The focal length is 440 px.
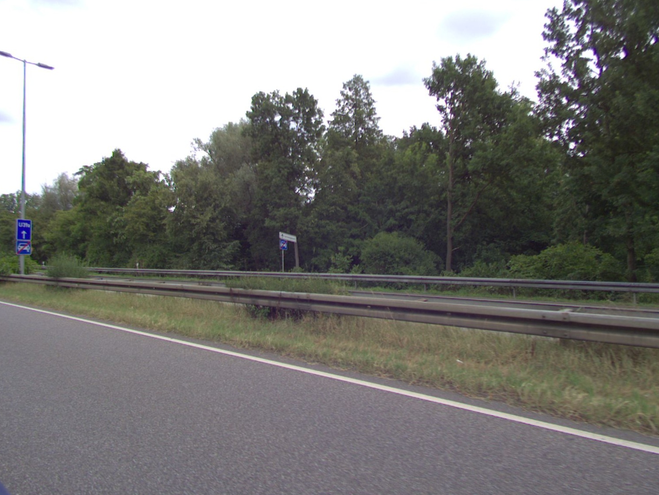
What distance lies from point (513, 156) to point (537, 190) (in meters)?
3.66

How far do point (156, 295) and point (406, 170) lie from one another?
28.6m

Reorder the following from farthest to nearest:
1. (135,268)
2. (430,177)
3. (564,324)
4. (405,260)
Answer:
(135,268) > (430,177) > (405,260) > (564,324)

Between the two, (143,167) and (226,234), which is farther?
(143,167)

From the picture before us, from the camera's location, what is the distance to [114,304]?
11422 mm

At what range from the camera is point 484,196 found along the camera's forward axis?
3196cm

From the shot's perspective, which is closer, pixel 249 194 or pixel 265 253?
pixel 249 194

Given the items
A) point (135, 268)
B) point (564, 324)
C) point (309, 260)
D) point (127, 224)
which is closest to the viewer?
point (564, 324)

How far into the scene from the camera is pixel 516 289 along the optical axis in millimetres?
20268

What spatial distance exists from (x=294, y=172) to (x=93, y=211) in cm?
3112

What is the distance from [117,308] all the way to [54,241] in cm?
5771

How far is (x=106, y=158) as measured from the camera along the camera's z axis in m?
51.5

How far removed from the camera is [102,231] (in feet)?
162

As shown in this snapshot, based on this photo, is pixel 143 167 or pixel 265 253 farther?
pixel 143 167

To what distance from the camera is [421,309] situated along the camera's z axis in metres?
6.27

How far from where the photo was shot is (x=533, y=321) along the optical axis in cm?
528

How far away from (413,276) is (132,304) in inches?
652

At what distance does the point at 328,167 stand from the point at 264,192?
642 centimetres

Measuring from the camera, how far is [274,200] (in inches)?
1411

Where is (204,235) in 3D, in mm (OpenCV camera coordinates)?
(-11100, -1054, 38855)

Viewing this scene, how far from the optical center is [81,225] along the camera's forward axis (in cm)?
5600

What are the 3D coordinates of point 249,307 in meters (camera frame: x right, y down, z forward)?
(-1.78, 1.31, 9.75)

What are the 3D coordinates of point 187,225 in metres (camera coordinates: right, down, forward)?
(-12.02, -1.79, 36.90)
